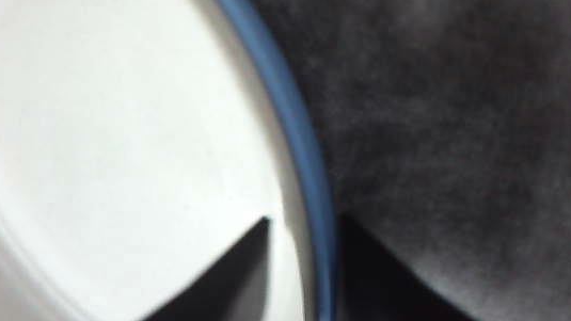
the blue plate @ [295, 123] distance from fingertips:
2.9 cm
the white plate @ [93, 129] axial distance ahead of gripper:
4.5 cm
hand lateral shift for the white plate @ [93, 129]:
7.1 cm to the left
